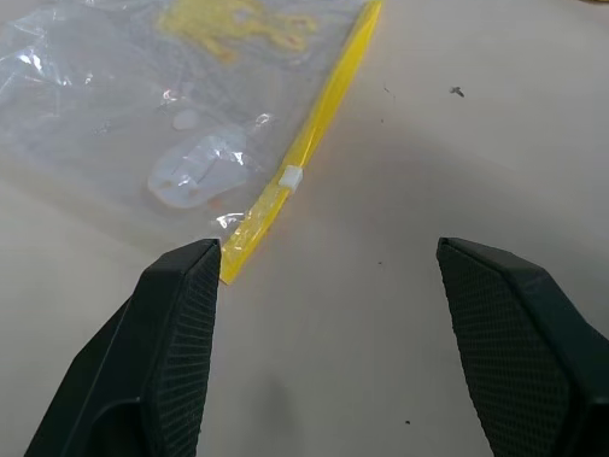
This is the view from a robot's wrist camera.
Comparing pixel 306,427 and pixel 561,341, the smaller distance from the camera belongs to pixel 561,341.
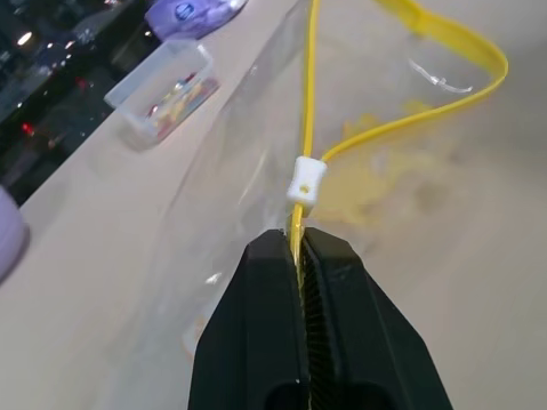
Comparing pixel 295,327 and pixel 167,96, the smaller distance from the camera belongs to pixel 295,327.
